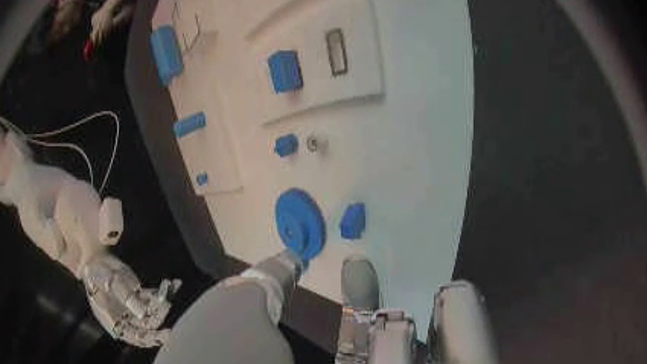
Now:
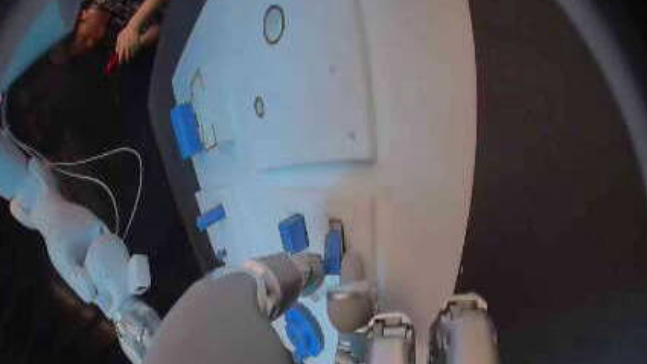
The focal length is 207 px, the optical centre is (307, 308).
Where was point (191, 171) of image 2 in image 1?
[168, 110]
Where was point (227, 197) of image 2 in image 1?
[208, 102]
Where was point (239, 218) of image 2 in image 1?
[221, 117]
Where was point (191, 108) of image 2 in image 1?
[171, 29]
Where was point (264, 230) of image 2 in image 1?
[249, 110]
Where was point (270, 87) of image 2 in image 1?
out of view
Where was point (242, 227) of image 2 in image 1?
[225, 126]
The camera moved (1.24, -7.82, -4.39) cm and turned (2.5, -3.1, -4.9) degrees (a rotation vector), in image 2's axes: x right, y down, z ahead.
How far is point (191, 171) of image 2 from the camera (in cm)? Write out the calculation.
Same point in image 1: (168, 110)
Lens distortion: too large to triangulate
Depth by eye ≈ 30.8 cm
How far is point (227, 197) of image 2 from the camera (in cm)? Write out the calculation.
Same point in image 1: (208, 102)
Lens distortion: too large to triangulate
Depth by eye ≈ 23.1 cm
